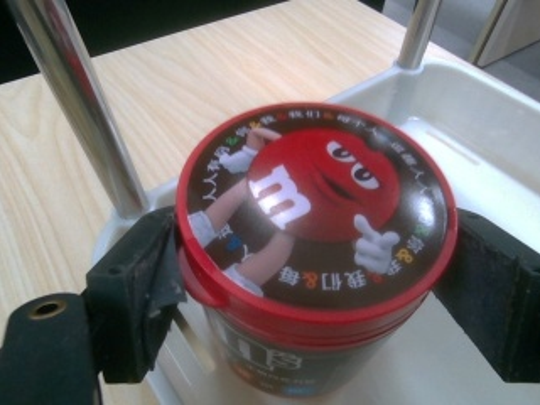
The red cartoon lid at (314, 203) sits 81 mm from the camera.
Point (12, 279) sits 203 mm from the camera.
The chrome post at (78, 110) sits 99 mm from the camera.
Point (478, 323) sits 80 mm from the camera.
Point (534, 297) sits 67 mm from the camera.
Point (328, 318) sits 68 mm from the camera.
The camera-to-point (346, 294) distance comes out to 70 mm.
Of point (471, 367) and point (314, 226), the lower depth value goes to point (314, 226).
